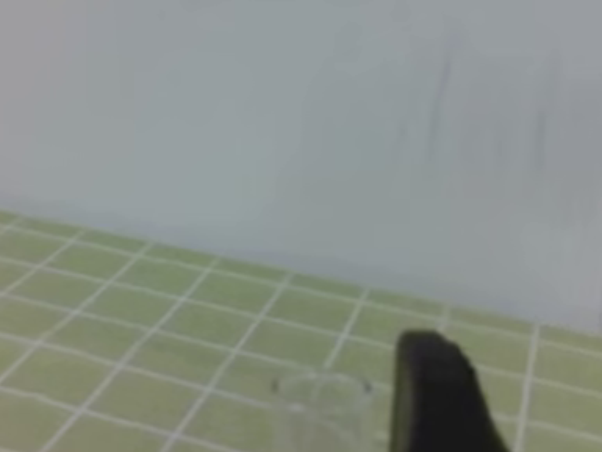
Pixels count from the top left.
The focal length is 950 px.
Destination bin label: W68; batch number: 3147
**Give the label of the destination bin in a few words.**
The label is W68.

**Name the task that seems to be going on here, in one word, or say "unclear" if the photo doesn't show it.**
Unclear

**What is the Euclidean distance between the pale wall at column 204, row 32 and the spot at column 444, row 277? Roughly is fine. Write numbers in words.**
twenty centimetres

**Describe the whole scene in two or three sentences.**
A green surface with a grid of white lines runs up to a plain, pale wall. At the bottom edge, a blurry, translucent whitish object sits to the left of a blurry dark one. The rest of the green surface in view looks empty.

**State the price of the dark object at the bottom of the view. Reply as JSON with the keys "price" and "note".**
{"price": null, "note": "The price can't be told from the photo."}

